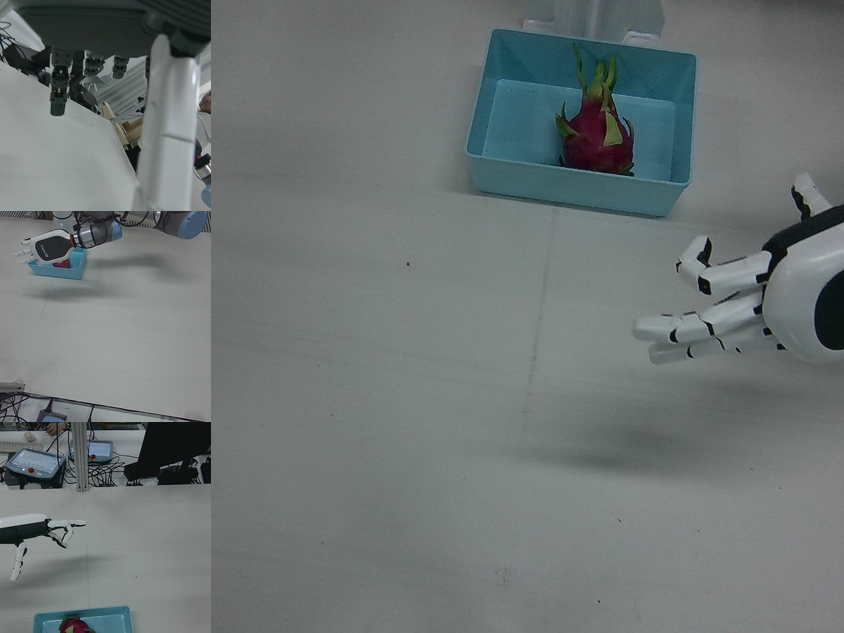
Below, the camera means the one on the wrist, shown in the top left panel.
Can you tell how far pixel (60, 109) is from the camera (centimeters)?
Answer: The camera is 21.5 centimeters from pixel (60, 109).
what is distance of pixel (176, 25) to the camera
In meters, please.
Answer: It's about 0.071 meters away.
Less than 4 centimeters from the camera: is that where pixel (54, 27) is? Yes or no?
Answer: no
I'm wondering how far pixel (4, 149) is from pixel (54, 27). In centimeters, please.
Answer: 46.6 centimeters or so.
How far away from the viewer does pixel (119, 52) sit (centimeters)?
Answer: Its depth is about 10.6 centimeters.
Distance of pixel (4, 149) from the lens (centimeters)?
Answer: About 48.1 centimeters.
